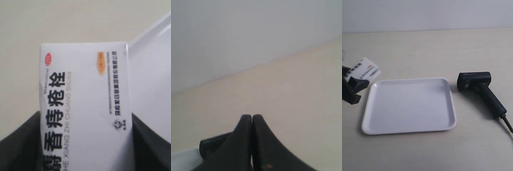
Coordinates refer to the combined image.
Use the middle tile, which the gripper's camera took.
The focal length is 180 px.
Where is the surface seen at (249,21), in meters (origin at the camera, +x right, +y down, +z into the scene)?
(-0.023, -0.197, 0.535)

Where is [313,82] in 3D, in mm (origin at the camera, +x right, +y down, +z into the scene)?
(146, -7, 458)

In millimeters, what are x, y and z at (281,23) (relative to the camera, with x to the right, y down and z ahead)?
(78, -195, 548)

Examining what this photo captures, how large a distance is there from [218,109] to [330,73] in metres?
0.319

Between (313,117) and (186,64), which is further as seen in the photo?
(186,64)

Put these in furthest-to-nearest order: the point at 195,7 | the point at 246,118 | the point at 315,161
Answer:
the point at 195,7 > the point at 315,161 > the point at 246,118

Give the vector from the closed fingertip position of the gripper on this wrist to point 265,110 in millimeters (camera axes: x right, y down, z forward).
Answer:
(24, 33, 318)

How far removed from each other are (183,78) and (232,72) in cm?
18.5

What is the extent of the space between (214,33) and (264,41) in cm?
16.2

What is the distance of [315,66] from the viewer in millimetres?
508

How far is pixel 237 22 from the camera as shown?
535 mm

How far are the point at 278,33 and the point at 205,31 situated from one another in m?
0.232

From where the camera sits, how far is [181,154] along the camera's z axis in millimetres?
417

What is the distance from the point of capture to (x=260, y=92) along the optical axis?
1.641 feet

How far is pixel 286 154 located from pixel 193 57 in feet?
1.915

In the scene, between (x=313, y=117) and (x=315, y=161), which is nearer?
(x=315, y=161)

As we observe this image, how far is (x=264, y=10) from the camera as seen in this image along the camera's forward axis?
0.519 m

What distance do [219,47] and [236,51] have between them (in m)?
0.059

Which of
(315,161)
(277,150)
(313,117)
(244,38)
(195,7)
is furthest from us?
(244,38)

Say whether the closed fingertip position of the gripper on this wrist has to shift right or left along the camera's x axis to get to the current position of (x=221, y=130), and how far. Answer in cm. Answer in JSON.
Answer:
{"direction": "left", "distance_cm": 8.3}

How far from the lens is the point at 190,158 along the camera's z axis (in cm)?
39.7

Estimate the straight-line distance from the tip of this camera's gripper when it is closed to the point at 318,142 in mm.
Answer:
253

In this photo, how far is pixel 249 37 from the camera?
1.860 ft

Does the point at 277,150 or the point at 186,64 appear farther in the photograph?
the point at 186,64

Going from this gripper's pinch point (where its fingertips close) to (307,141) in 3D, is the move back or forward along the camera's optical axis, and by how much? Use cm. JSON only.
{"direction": "forward", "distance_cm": 22.0}

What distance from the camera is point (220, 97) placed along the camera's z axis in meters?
0.547

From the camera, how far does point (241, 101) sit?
49.7 cm
